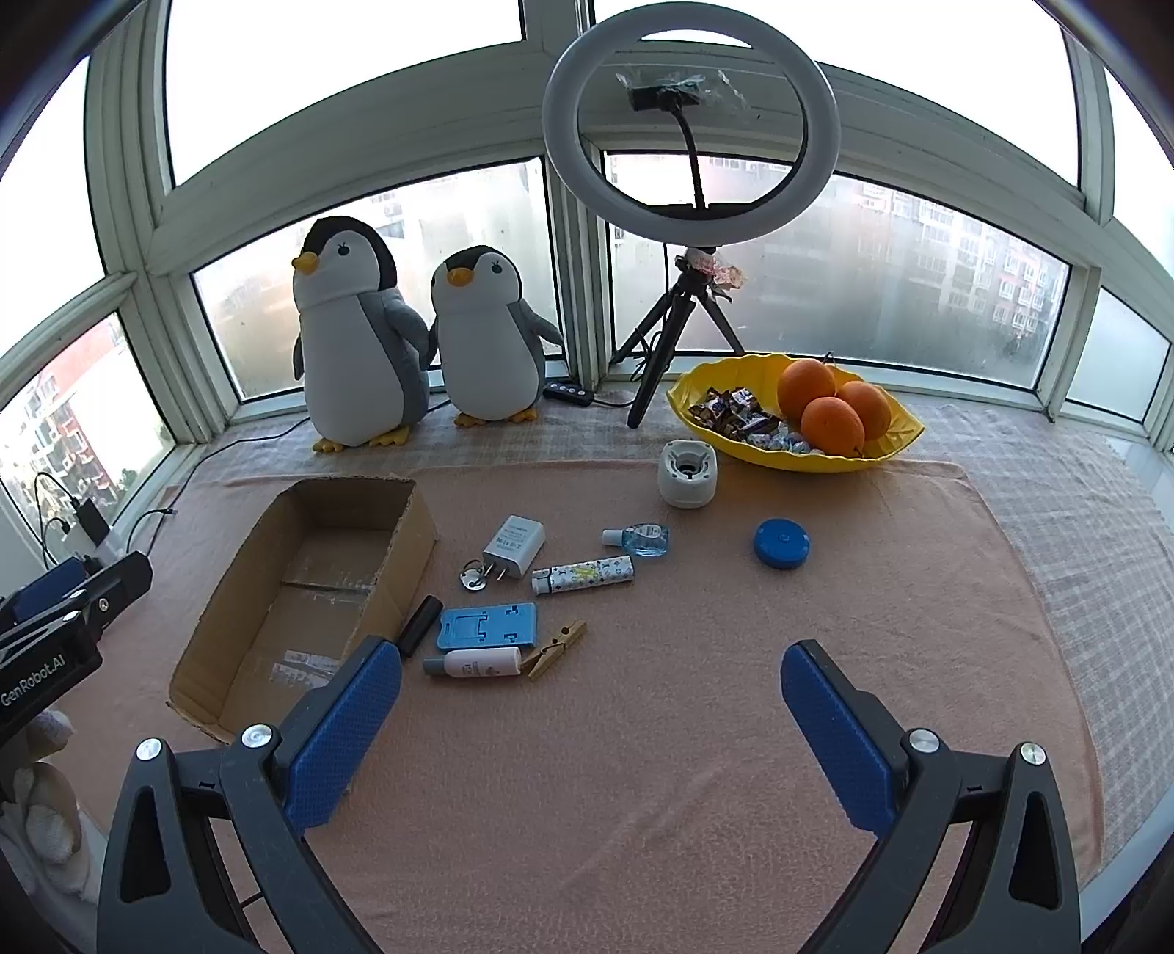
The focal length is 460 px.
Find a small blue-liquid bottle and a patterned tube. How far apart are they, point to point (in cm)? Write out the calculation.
Small blue-liquid bottle: pixel (638, 539), depth ≈ 37.6 cm
Patterned tube: pixel (582, 573), depth ≈ 36.1 cm
Offset across the image ≈ 5.3 cm
Depth offset = 37.6 − 36.1 = 1.5 cm
Distance = √(offset across the image² + depth offset²) = √(5.3² + 1.5²) = 5.5 cm
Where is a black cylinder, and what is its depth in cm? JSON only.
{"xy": [420, 624], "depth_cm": 33.0}
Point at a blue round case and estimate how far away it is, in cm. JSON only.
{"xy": [784, 543], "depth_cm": 36.2}
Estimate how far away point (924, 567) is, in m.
0.339
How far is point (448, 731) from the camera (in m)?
0.279
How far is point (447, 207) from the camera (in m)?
0.458
